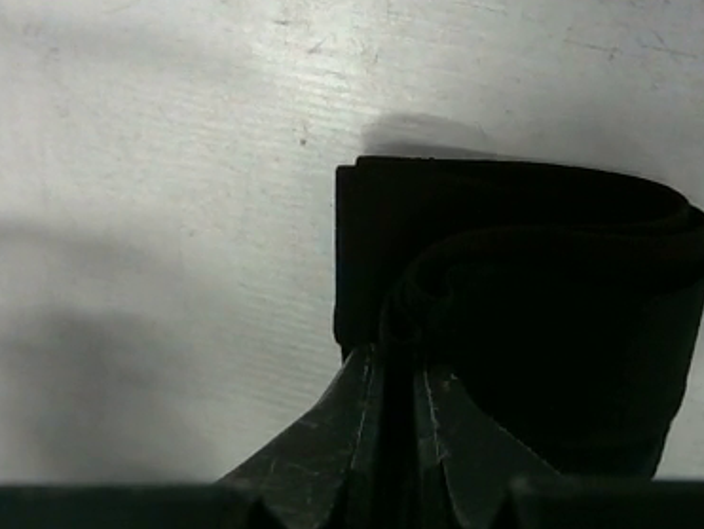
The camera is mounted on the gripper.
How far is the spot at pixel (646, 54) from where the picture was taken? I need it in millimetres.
145 mm
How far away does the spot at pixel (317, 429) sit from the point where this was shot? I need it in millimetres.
98 mm
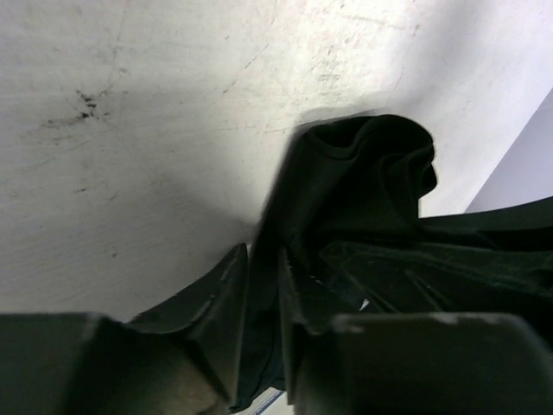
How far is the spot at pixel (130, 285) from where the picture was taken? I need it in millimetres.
114 mm
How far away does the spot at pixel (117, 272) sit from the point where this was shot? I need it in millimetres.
106 mm
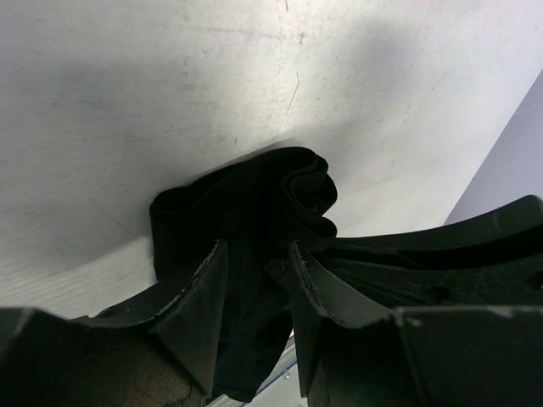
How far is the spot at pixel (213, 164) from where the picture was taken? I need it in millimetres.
153 mm
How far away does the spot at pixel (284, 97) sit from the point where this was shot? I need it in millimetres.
160 mm
